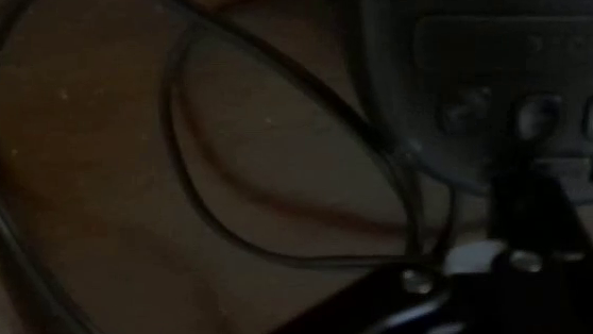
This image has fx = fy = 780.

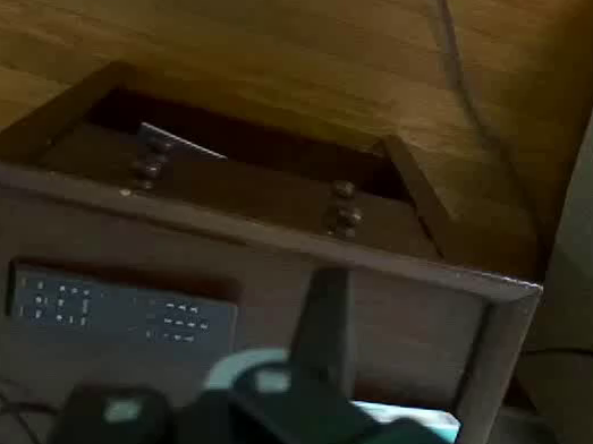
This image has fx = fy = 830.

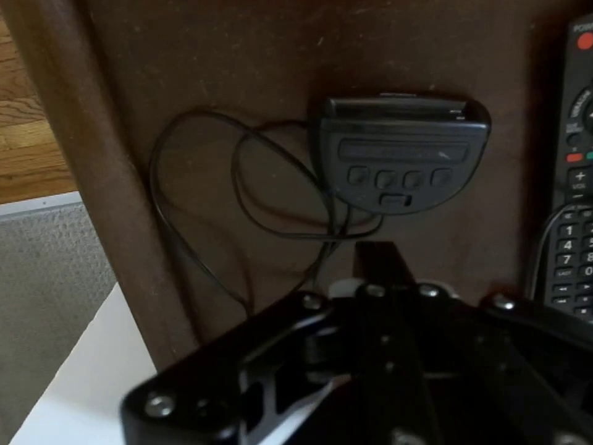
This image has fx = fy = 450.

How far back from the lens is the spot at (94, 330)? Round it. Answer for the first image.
I'd say 25 centimetres.
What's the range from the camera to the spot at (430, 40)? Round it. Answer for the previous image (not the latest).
Depth: 130 centimetres.
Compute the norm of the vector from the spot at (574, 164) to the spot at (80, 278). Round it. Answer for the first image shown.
Roughly 15 centimetres.
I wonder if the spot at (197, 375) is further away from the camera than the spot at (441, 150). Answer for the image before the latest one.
no
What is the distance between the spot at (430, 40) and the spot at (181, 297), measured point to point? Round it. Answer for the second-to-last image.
Estimated: 77 centimetres.
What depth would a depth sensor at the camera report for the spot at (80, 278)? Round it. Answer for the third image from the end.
I'd estimate 25 centimetres.
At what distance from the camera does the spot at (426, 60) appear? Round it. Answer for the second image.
About 132 centimetres.
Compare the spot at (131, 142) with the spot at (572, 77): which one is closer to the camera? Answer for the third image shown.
The spot at (572, 77) is nearer the lens.
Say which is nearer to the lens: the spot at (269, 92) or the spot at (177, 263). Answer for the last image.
That's the spot at (269, 92).
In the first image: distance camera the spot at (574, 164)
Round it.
Somewhere near 17 centimetres.
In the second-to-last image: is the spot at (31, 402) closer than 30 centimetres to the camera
no
